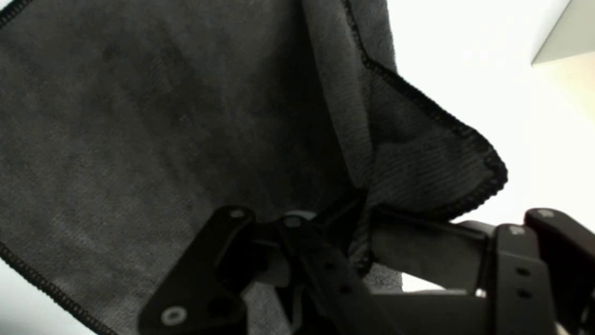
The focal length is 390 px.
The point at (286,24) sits 0.222 metres from the camera.
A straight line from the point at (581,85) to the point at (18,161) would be 0.335 metres long.
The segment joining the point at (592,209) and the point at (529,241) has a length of 0.235 metres.
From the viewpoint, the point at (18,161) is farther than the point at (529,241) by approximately 0.077 metres.
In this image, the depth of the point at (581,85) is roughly 0.261 metres.
